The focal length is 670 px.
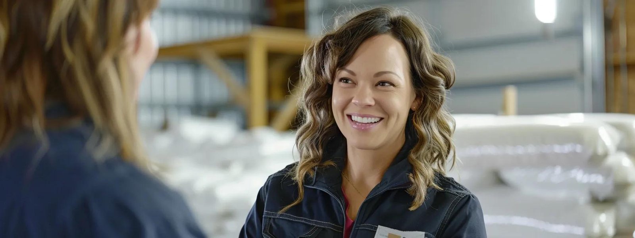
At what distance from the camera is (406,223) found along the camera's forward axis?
118cm

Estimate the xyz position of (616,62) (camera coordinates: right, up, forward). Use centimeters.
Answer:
(277, 53, 621)

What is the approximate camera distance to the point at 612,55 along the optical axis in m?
6.27

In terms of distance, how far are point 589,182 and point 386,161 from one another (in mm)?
950

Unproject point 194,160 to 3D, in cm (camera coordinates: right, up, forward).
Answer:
(-77, -26, 418)

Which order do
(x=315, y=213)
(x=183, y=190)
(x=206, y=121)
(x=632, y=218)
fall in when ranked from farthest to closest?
1. (x=206, y=121)
2. (x=183, y=190)
3. (x=632, y=218)
4. (x=315, y=213)

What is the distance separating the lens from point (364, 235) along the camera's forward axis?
3.86 ft

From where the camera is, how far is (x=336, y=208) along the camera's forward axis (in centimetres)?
124

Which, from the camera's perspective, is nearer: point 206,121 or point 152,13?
point 152,13

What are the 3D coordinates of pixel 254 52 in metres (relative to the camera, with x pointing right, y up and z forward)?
(-0.57, 0.60, 6.07)

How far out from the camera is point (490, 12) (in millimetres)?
7426

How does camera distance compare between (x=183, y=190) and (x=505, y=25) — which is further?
(x=505, y=25)

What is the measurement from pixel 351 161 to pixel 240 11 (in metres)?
9.31

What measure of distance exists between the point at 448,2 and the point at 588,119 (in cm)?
602

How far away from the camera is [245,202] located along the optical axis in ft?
10.7

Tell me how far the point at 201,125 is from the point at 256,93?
1.04 m

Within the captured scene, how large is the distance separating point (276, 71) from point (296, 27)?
1.95 metres

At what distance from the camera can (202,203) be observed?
10.8 feet

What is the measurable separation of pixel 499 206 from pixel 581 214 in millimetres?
266

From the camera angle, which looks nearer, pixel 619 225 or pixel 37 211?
pixel 37 211

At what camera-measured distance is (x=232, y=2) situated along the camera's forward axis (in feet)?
33.7

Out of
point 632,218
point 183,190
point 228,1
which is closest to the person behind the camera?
point 632,218

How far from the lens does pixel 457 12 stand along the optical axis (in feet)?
25.5
